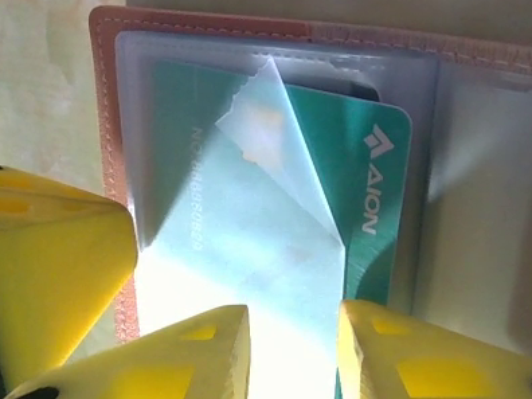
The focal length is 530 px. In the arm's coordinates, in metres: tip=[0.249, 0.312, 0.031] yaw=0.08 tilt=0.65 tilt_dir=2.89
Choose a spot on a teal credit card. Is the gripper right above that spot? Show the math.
Teal credit card: at (274, 188)
Where the gripper would land: (313, 311)
Gap right in the picture ≈ -0.008 m
Gap up in the picture ≈ 0.023 m
Picture right, in the arm's axes = (cos(yaw), sin(yaw)) = (cos(0.08), sin(0.08)) = (0.997, 0.080)
Picture up, in the arm's axes = (-sin(yaw), cos(yaw)) = (-0.080, 0.997)
Move = gap right × picture right + gap up × picture up = -0.008 × (0.997, 0.080) + 0.023 × (-0.080, 0.997) = (-0.010, 0.022) m
Target = tip + move = (0.249, 0.312) + (-0.010, 0.022) = (0.239, 0.334) m
Length of the move = √((-0.010)² + 0.022²) = 0.024 m
Lined up (within 0.02 m)? 0.024 ≥ 0.02, so no
